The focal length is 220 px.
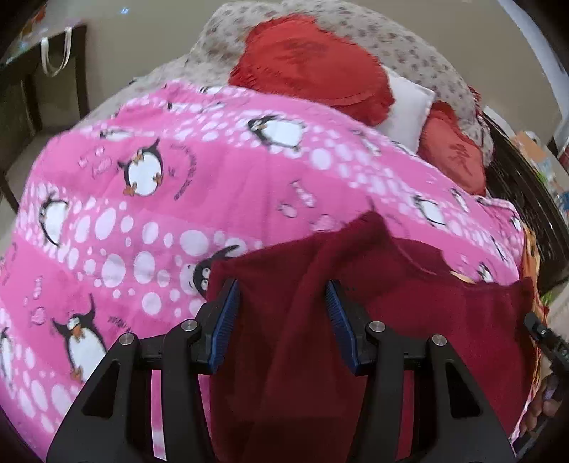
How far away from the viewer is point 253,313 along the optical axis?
0.114 meters

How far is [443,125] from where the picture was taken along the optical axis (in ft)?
1.862

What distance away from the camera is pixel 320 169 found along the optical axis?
170 mm

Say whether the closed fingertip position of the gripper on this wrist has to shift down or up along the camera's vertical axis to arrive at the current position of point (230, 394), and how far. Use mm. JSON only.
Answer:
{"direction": "down", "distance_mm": 51}

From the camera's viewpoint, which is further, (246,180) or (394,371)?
(246,180)

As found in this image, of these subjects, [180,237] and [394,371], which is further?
[180,237]

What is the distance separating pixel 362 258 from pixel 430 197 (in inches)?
7.08

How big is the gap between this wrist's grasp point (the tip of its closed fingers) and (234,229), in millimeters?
47

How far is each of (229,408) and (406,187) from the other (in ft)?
0.851

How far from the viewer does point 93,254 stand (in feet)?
0.359

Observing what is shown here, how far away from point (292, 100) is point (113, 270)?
249 mm

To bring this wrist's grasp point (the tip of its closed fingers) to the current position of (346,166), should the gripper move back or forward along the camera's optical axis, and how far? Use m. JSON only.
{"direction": "forward", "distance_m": 0.051}

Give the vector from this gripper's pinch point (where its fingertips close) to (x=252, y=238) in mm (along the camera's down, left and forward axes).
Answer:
(-32, 18, 5)

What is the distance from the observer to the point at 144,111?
23.7 centimetres

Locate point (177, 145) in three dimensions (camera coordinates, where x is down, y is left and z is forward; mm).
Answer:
(-70, 83, 150)

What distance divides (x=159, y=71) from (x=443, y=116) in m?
0.991

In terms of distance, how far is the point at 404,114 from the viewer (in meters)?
0.494

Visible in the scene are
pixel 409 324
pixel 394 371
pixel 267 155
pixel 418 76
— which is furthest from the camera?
pixel 418 76

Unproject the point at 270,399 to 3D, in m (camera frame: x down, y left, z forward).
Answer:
(0.087, 0.006, 0.091)

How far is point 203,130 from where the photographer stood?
166 mm

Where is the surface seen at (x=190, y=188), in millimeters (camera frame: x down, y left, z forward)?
(-31, 62, 138)

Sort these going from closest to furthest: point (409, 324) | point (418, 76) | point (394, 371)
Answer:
point (394, 371) < point (409, 324) < point (418, 76)

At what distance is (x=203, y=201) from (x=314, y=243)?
0.251 ft

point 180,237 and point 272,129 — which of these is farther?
point 272,129

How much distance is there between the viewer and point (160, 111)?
252mm

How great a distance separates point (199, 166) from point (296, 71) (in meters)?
0.431

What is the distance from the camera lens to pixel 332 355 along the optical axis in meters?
0.108
